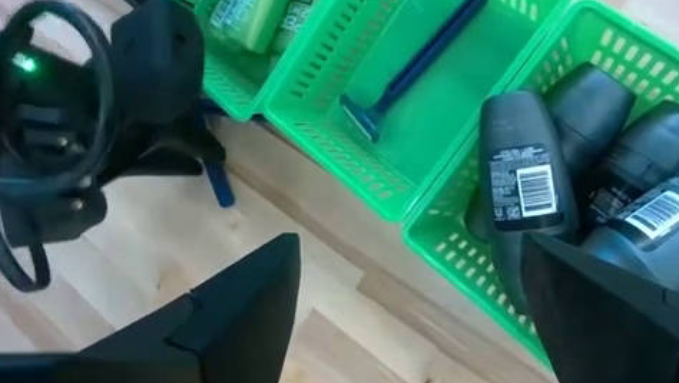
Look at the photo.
Looking at this photo, what's the depth of the point at column 502, row 198? In metres, please. Round it. Use a full sentence.
Answer:
Relative to the camera, the point at column 502, row 198 sits at a depth of 0.21 metres.
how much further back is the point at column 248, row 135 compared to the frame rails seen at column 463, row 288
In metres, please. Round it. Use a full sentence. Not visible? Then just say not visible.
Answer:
not visible
Point to any green baskets, then give the depth in metres. Not visible? Then just say not visible.
Answer:
column 407, row 81, 0.30 metres
